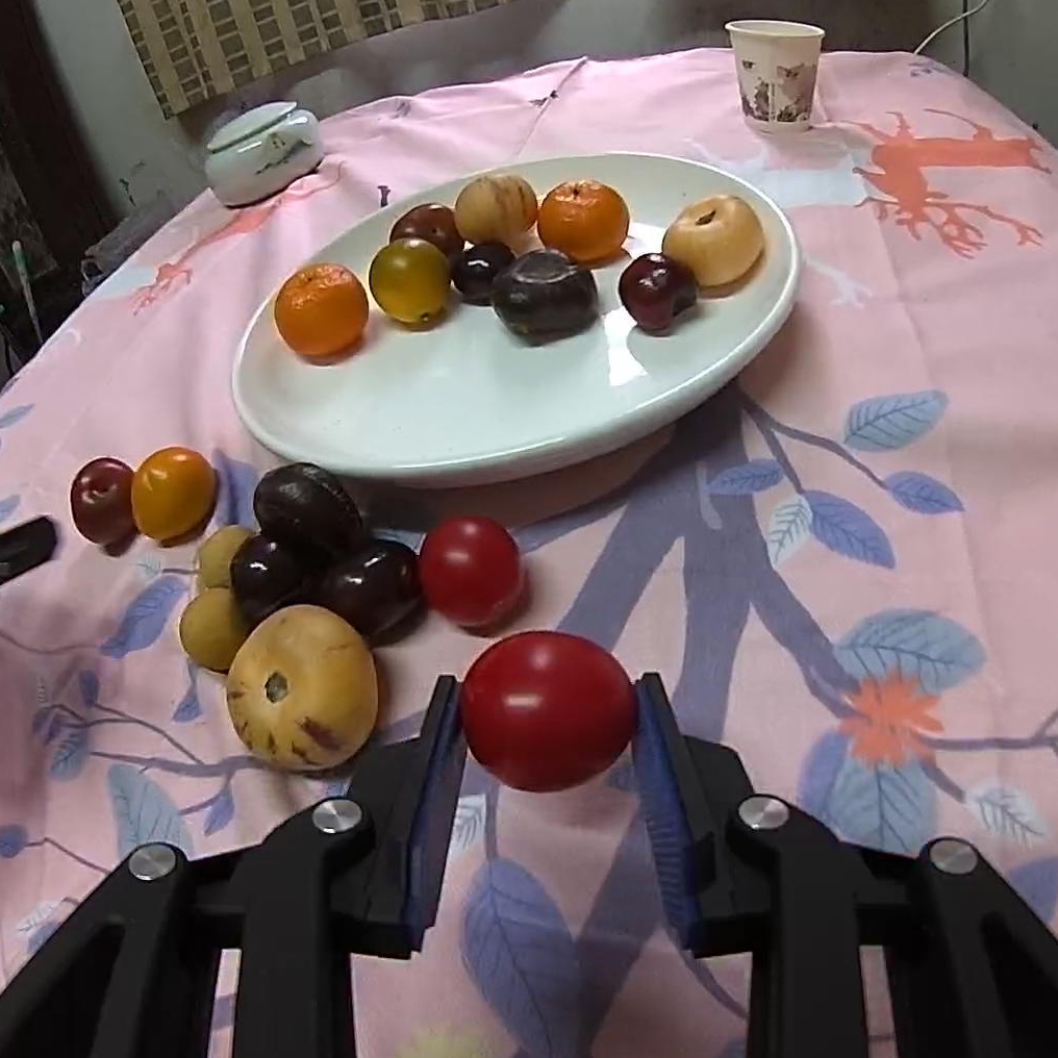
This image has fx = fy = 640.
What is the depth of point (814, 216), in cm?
29.1
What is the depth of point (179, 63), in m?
0.930
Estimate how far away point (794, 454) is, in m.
0.204
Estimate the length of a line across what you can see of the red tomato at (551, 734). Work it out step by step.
Actual span ~ 3.0 cm
Edge pixels: (537, 631), (559, 791)
Span in the image = sqrt((559 - 537)**2 + (791 - 631)**2) = 162 px
